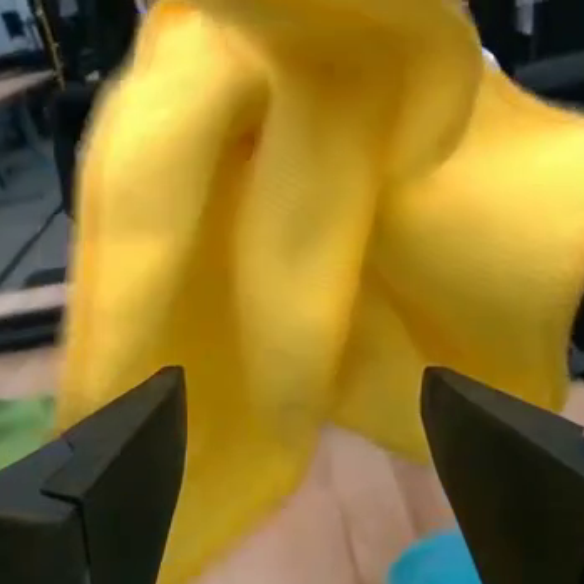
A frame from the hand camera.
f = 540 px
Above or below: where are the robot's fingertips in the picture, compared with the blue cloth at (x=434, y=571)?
above

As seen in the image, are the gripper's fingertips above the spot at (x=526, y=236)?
no

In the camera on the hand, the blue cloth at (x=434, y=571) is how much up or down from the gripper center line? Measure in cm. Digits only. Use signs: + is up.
-19.5

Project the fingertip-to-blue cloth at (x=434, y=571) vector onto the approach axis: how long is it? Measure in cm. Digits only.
14.5

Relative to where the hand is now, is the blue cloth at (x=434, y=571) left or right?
right

